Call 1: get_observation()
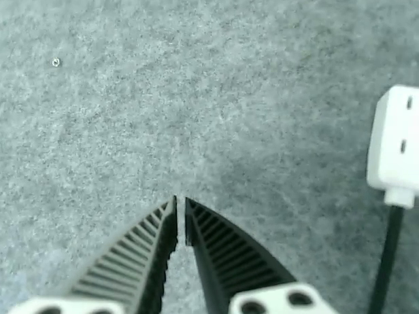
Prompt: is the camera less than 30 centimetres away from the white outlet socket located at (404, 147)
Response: yes

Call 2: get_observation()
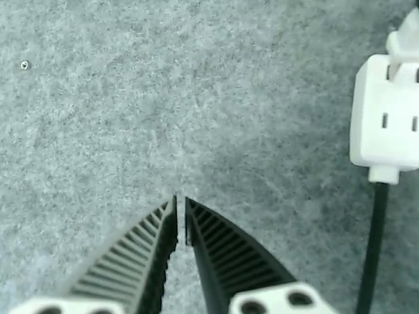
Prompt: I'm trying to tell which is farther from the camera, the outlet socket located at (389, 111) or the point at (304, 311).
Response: The farther one is the outlet socket located at (389, 111).

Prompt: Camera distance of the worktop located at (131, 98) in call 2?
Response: Looks like 17.9 centimetres.

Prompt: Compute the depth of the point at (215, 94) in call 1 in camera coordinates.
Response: Roughly 18.1 centimetres.

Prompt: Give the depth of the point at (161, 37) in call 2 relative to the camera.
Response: Its depth is about 18.1 centimetres.

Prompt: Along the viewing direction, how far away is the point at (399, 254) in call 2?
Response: 14.2 centimetres.

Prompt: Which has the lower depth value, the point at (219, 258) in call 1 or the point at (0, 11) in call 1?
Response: The point at (219, 258) in call 1 is in front.

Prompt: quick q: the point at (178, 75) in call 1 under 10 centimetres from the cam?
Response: no

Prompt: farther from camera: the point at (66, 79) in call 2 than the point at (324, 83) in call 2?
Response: yes

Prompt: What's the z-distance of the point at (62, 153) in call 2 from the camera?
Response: Roughly 18.2 centimetres.

